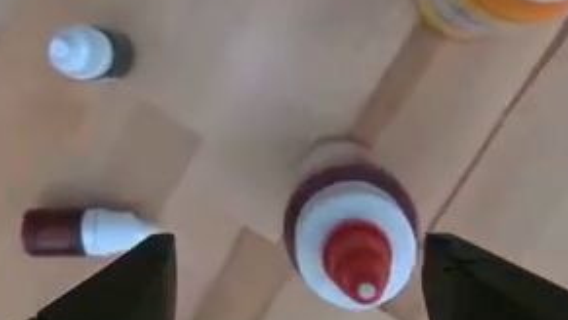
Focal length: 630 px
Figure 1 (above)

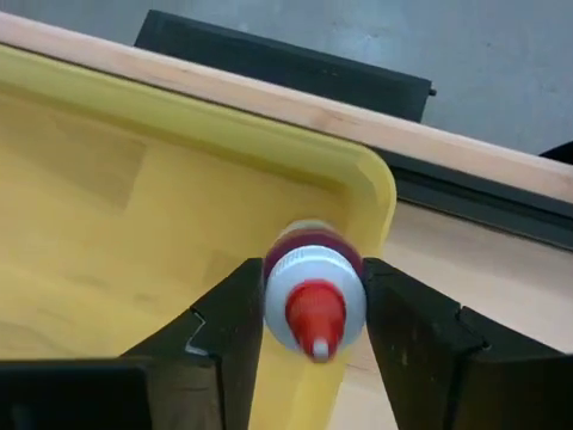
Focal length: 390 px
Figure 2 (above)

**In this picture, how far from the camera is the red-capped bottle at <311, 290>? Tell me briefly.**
About 9.4 cm.

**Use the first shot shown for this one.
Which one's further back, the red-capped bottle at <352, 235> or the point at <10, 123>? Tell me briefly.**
The point at <10, 123> is farther.

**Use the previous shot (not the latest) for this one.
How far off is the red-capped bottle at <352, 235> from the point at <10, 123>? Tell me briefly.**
Roughly 16.1 cm.

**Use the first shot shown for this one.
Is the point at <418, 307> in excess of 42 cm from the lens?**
no

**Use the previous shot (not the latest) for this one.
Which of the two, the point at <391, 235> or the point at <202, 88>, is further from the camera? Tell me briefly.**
The point at <202, 88> is the farther one.

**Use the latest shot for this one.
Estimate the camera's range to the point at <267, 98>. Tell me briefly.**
Close to 21.3 cm.

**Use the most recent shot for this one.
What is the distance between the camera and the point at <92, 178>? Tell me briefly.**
About 21.8 cm.

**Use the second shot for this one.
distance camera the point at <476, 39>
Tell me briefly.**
Looks like 106.0 cm.

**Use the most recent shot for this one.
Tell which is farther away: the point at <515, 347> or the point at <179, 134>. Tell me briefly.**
Farther: the point at <179, 134>

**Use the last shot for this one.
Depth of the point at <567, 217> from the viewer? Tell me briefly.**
I'd estimate 18.2 cm.

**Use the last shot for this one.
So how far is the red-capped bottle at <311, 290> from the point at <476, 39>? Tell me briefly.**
I'd say 120.3 cm.

